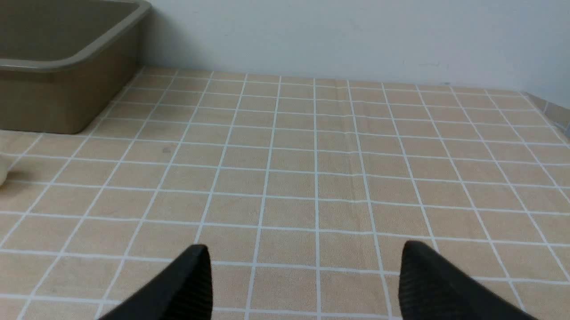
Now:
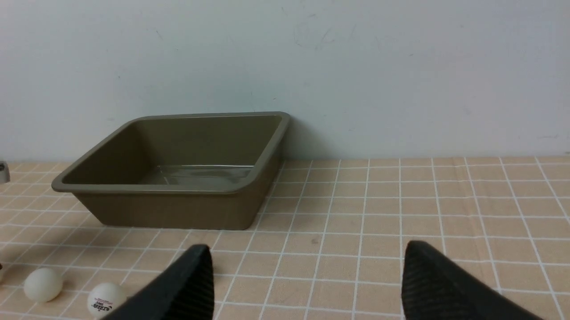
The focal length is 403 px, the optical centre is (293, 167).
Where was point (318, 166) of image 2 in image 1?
[185, 76]
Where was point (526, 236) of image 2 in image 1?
[400, 153]
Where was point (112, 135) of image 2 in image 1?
out of view
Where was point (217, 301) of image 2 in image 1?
[17, 212]
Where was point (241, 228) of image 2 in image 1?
[69, 131]
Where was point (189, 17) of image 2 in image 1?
out of view
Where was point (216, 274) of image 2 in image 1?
[23, 181]
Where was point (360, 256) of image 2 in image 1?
[221, 167]
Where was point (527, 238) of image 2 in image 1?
[401, 155]
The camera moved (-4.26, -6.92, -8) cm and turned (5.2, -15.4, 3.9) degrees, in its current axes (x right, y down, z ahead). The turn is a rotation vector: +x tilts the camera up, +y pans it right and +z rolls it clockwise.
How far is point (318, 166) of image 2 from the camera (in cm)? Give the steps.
Match in image 1: (185, 76)
Lens distortion: small
Corrected for the turn = (185, 76) rotated by (-5.2, 15.4, -3.9) degrees = (292, 120)
Disparity in y = 120 - 166 = -46 px
Pixels from centre = 120 - 167 = -47 px
Depth = (focal length * move down - pixels from centre * move ahead) / disparity = (403 * (-6.92) - (-47) * (-8)) / (-46) = (-2788.76 - 376) / (-46) = -3164.76 / (-46) = 68.8 cm
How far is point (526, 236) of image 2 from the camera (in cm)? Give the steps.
Match in image 1: (400, 153)
Lens distortion: small
Corrected for the turn = (400, 153) rotated by (-5.2, 15.4, -3.9) degrees = (528, 178)
Disparity in y = 178 - 236 = -58 px
Pixels from centre = 178 - 167 = 11 px
Depth = (focal length * move down - pixels from centre * move ahead) / disparity = (403 * (-6.92) - 11 * (-8)) / (-58) = (-2788.76 - (-88)) / (-58) = -2700.76 / (-58) = 46.6 cm
